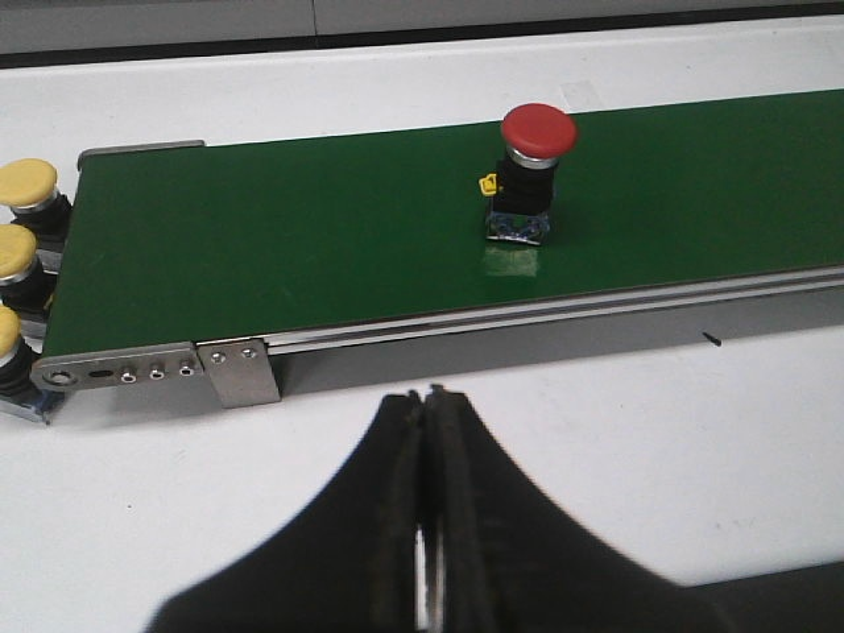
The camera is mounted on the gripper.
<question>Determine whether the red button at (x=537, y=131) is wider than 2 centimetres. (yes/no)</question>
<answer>Yes.</answer>
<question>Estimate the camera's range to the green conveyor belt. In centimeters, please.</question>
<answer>37.9 centimetres.</answer>
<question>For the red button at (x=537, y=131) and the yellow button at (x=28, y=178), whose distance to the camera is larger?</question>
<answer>The yellow button.</answer>
